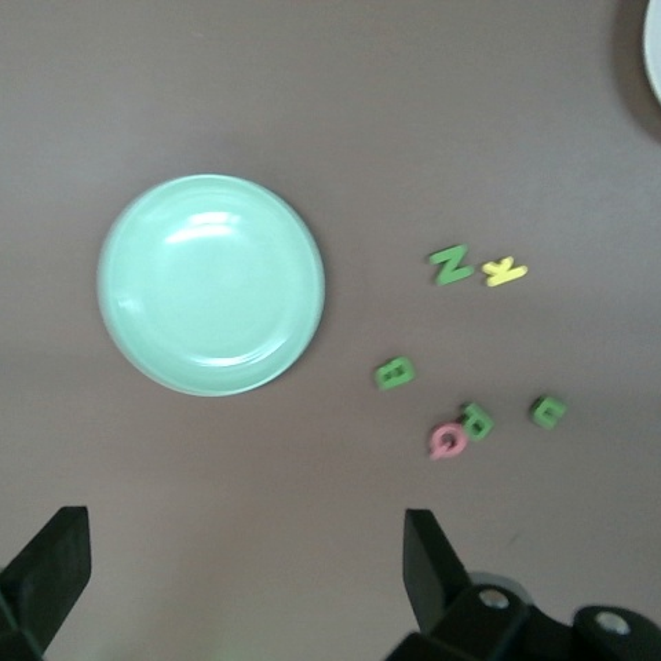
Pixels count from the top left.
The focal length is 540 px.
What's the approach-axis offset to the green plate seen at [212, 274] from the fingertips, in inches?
13.5
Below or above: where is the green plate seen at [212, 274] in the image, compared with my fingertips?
above
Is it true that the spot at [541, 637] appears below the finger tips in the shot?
yes
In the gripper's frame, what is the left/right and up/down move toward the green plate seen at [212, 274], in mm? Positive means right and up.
[-53, 90]
